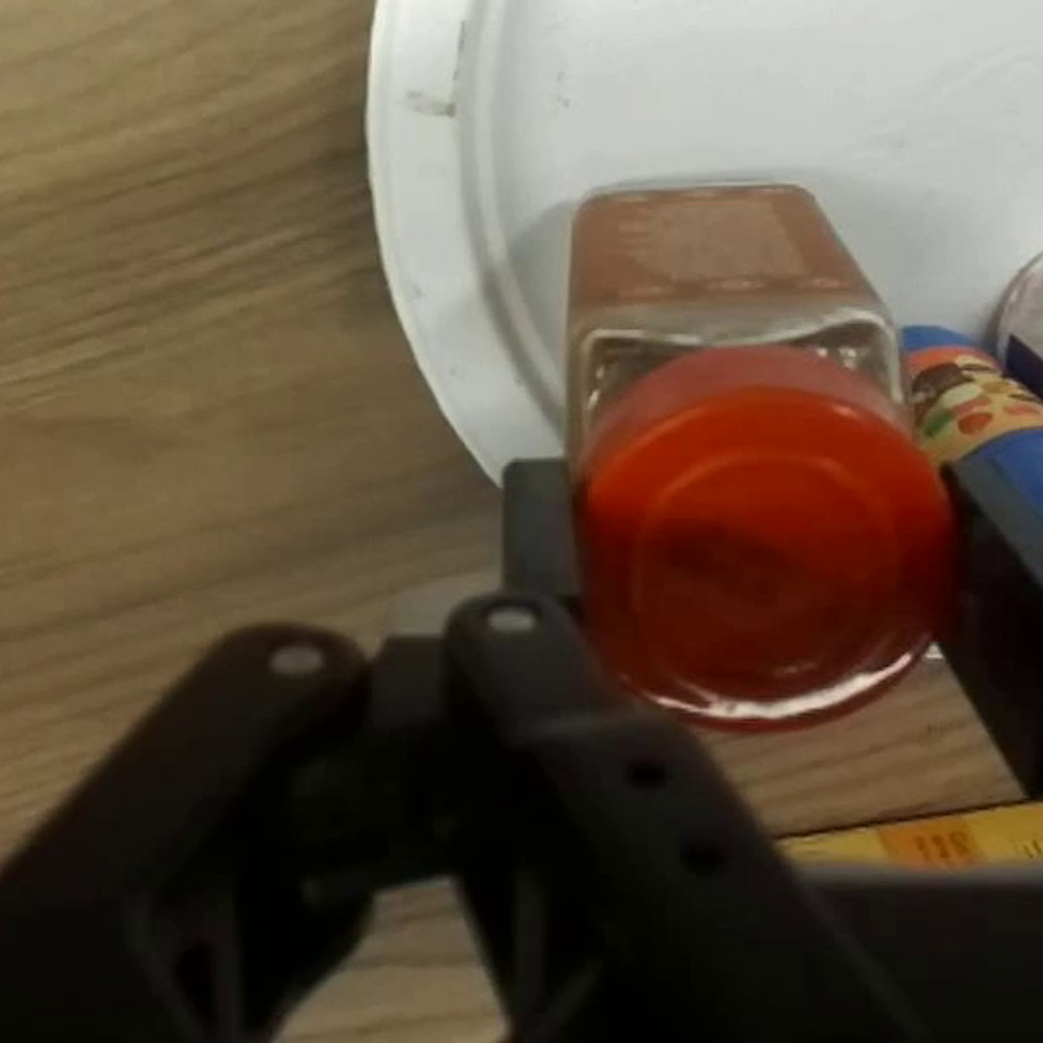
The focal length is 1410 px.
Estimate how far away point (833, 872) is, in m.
0.099
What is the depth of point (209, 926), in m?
0.094
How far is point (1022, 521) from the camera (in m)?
0.149
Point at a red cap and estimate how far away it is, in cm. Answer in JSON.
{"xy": [766, 500], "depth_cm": 15.6}
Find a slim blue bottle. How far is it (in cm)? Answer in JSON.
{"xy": [980, 413], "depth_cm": 23.8}
